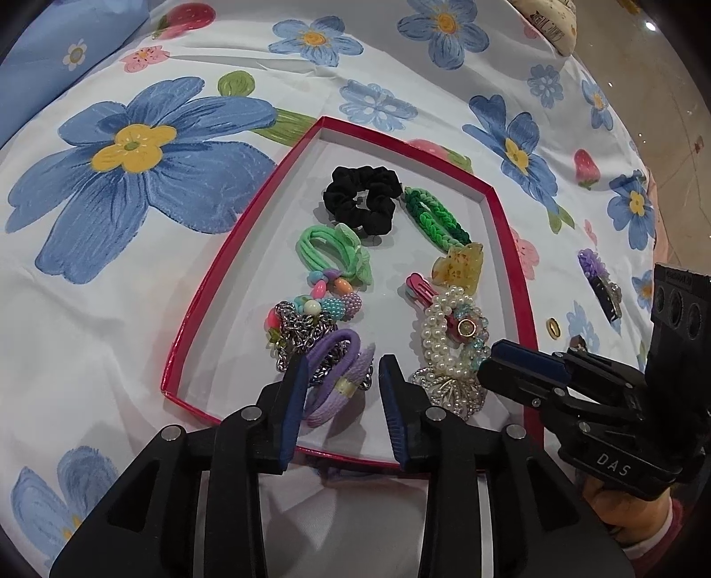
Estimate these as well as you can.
From the viewpoint of this photo, the red-rimmed tray @ (213,270) is 0.126 metres away.
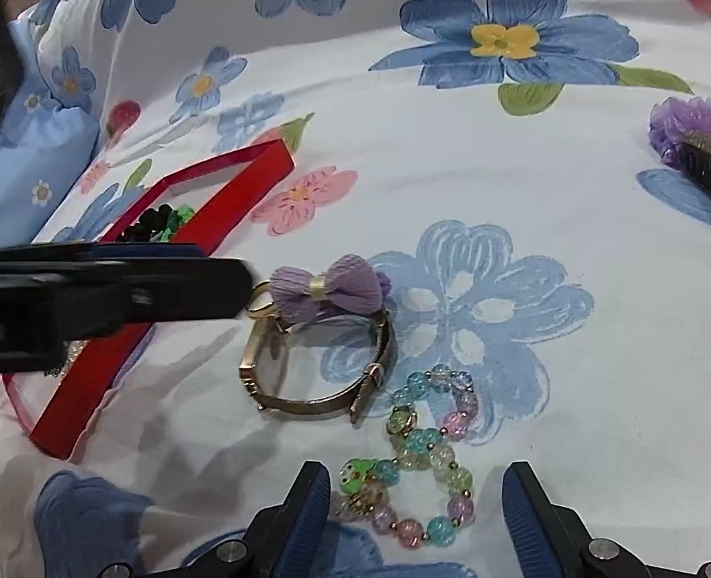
From the viewpoint of this photo, the spot at pixel (580,363) is 0.127 metres away.
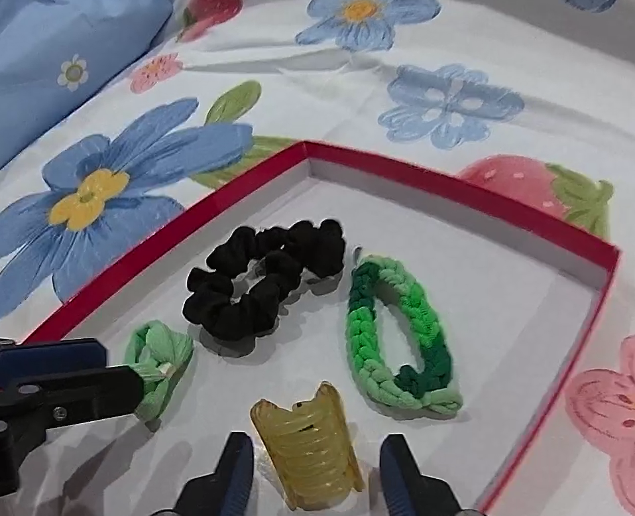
From the viewpoint of this photo, the spot at pixel (431,288) is 0.188 metres away.
